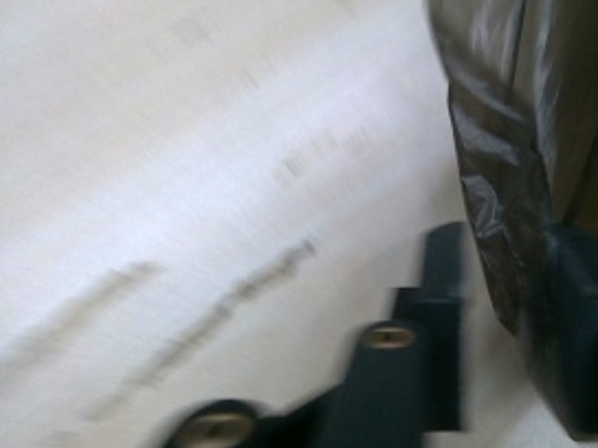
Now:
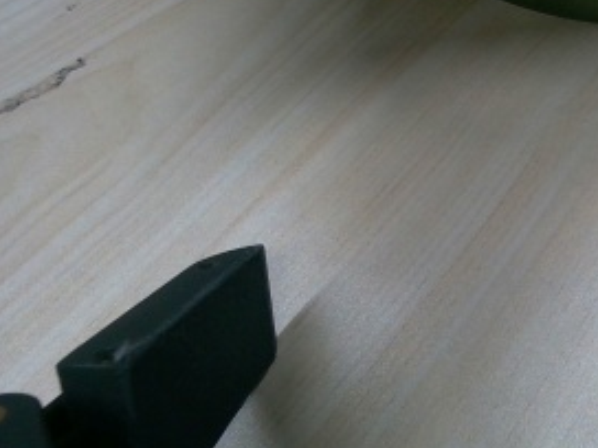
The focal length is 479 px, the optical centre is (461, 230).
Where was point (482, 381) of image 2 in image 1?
out of view
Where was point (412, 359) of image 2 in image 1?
out of view
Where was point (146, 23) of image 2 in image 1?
[367, 204]
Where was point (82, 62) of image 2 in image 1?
[308, 246]
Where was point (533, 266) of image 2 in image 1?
out of view
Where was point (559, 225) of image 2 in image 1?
out of view
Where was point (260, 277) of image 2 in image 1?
on the gripper
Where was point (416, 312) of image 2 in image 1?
out of view
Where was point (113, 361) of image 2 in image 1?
on the gripper
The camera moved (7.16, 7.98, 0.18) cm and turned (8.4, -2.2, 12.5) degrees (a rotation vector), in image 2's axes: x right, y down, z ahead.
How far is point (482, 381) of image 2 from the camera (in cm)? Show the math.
In image 1: out of view, so can't triangulate
Depth ≈ 9.4 cm
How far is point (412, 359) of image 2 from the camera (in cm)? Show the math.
In image 1: out of view, so can't triangulate
Depth ≈ 9.6 cm
